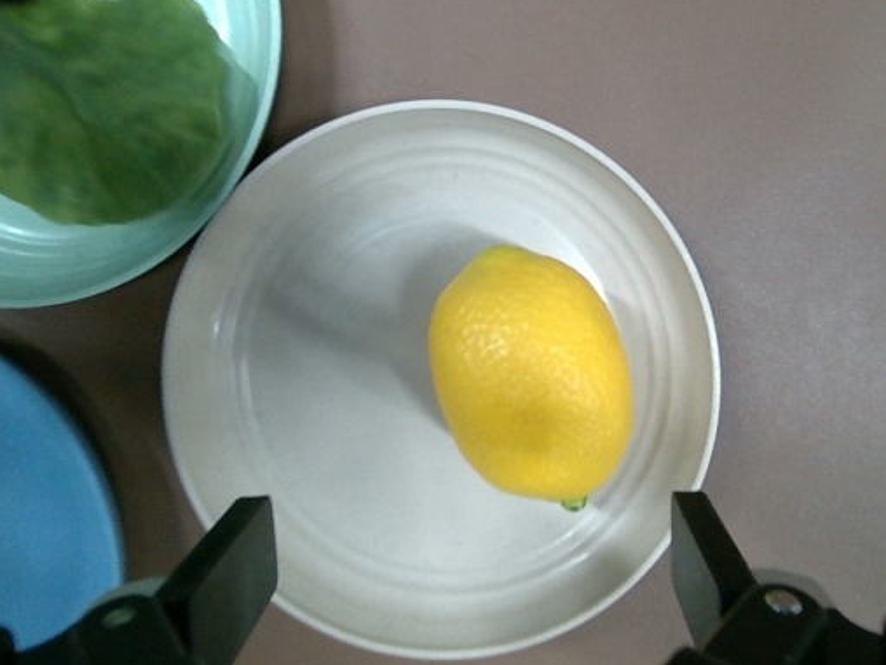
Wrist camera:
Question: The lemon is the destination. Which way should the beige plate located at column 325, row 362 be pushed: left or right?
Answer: right

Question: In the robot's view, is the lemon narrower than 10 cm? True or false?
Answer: true

